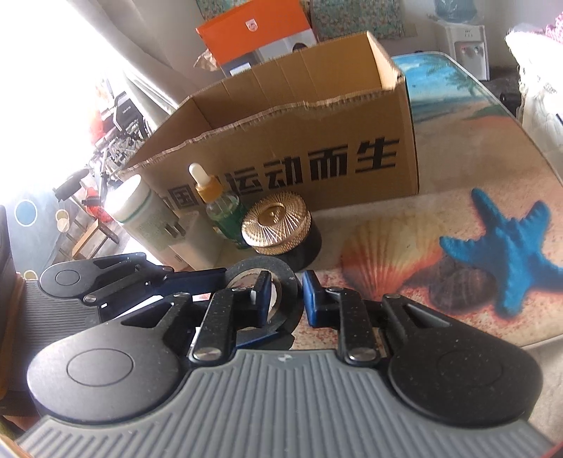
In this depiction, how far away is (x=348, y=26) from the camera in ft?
4.33

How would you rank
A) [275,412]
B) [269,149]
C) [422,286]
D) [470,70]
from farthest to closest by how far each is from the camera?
[470,70], [269,149], [422,286], [275,412]

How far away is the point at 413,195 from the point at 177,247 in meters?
0.23

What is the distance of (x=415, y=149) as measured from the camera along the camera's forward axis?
0.620 ft

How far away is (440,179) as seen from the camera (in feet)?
0.73

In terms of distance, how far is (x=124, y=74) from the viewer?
3.738ft

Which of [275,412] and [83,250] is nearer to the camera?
[275,412]

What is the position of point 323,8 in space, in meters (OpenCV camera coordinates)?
(0.241, -1.284, 1.262)

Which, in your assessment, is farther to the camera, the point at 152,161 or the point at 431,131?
the point at 431,131

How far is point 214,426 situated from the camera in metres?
0.04

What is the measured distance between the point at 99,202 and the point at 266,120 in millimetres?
1688

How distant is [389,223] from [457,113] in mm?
208

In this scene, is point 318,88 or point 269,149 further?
point 318,88

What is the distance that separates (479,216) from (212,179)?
0.770ft

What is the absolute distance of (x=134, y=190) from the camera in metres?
0.22

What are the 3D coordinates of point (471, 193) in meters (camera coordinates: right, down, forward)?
(0.172, -0.019, 0.198)

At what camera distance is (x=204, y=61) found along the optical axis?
1.03 m

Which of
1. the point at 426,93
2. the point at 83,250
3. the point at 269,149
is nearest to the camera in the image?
the point at 269,149

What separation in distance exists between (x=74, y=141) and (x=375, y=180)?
8.267ft

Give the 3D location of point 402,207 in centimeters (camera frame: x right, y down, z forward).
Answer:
(10.7, -0.6, 22.3)

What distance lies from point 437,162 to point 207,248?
0.26 m

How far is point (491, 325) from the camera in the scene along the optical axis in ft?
0.41

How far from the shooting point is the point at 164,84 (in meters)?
1.19
